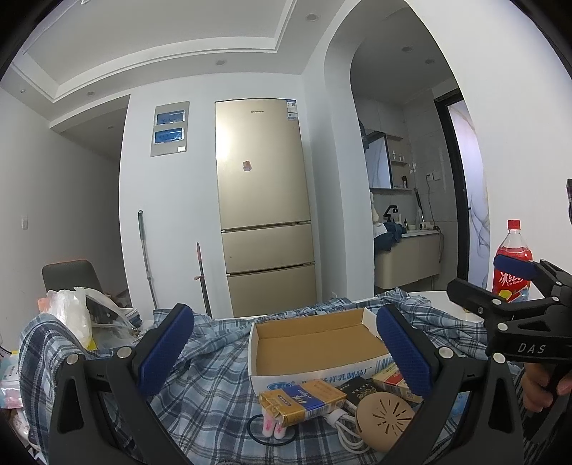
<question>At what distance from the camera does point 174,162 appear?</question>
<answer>60.3 in</answer>
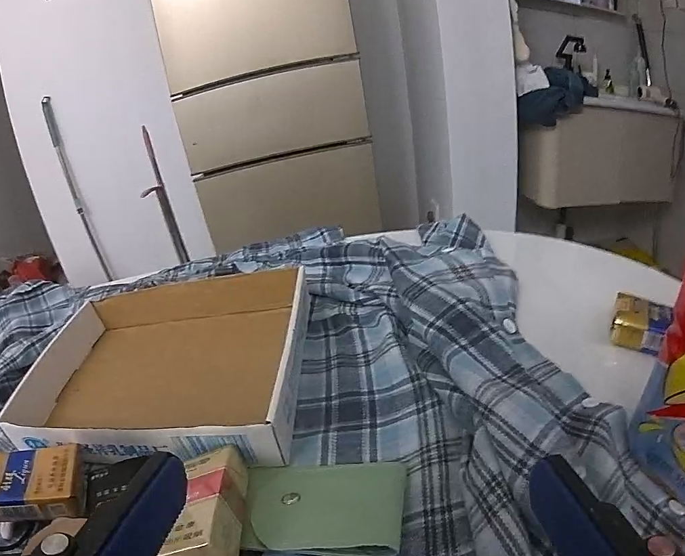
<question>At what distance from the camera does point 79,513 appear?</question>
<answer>7.1 in</answer>
